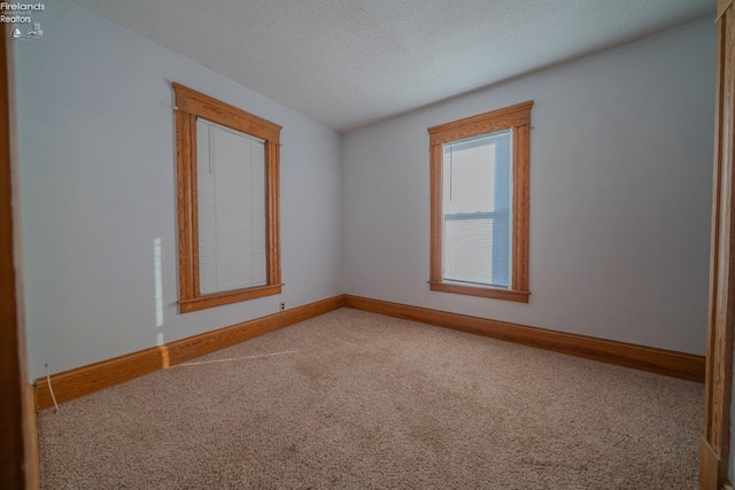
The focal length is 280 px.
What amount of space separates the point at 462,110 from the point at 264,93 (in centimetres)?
222

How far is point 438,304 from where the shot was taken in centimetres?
337

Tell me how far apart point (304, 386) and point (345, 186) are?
2929mm

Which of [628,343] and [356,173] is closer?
[628,343]

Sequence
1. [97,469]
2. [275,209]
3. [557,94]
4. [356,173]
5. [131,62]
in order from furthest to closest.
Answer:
[356,173]
[275,209]
[557,94]
[131,62]
[97,469]

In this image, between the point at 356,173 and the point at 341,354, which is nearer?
the point at 341,354

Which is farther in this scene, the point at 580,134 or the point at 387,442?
the point at 580,134

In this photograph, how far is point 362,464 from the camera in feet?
4.28

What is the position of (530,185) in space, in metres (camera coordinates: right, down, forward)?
(1.61, -0.59, 2.73)

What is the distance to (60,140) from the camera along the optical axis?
71.9 inches

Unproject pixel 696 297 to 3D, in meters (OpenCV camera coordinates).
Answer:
(2.46, 0.39, 2.06)

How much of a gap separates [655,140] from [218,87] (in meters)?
3.82

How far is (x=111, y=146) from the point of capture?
204cm

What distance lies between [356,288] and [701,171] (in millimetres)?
3567

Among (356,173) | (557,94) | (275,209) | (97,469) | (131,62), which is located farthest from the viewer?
(356,173)

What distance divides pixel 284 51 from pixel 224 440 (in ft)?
9.27

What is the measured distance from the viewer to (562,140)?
2.57 m

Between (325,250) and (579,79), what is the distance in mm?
3313

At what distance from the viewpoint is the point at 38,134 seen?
175 centimetres

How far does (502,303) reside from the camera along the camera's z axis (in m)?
2.92

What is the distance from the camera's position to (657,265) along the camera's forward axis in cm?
219

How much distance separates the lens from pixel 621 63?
2.29 metres

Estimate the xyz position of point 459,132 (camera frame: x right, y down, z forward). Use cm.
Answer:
(105, -128, 315)
